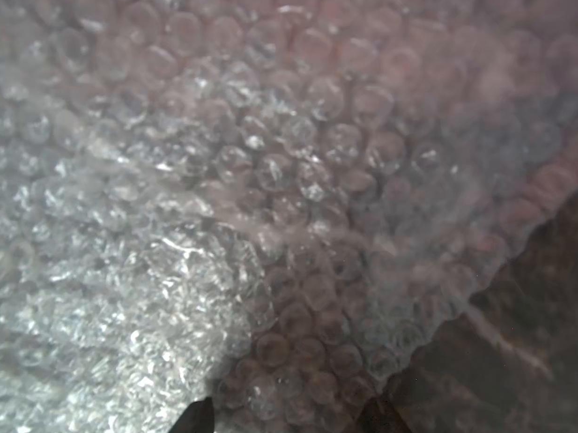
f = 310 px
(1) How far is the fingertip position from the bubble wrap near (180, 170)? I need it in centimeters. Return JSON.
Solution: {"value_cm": 7.5}
